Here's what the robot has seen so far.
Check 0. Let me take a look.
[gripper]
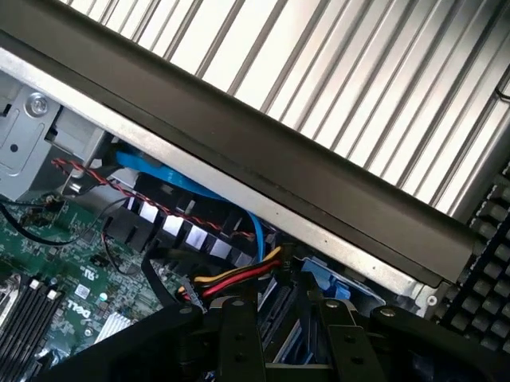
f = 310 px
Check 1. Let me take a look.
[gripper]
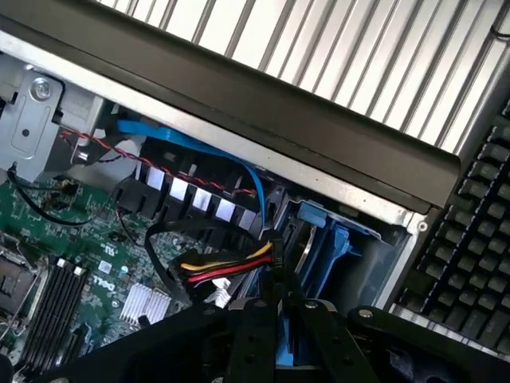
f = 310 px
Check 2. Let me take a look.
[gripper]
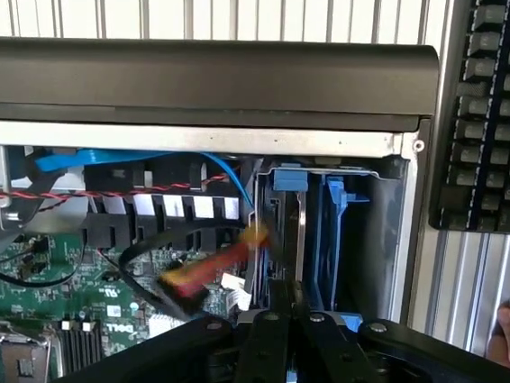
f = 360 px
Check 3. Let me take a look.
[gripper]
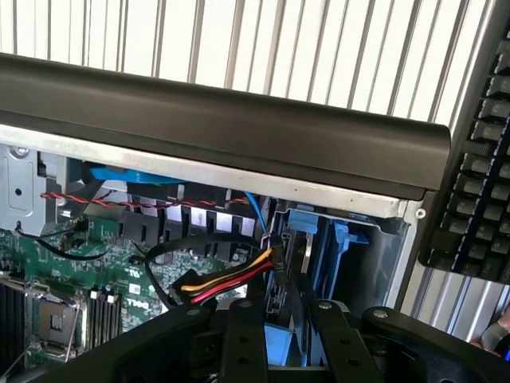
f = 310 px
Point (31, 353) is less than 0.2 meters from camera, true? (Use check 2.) No.
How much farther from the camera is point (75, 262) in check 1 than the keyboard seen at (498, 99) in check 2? 0.070 meters.
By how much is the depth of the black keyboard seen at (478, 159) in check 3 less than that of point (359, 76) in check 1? 0.063 meters.
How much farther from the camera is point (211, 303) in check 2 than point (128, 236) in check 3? 0.078 meters.
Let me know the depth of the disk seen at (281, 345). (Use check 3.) Roughly 0.193 meters.
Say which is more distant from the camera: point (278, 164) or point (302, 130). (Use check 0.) Point (302, 130).
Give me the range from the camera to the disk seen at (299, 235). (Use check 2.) Roughly 0.184 meters.
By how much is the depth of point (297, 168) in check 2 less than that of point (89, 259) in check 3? 0.173 meters.
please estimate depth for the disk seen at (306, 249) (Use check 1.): Roughly 0.196 meters.
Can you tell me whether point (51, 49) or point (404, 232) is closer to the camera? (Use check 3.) Point (404, 232).
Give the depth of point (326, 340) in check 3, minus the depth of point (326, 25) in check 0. -0.250 meters.
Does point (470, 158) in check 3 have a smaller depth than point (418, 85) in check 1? Yes.
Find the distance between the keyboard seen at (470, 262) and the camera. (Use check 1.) Roughly 0.296 meters.
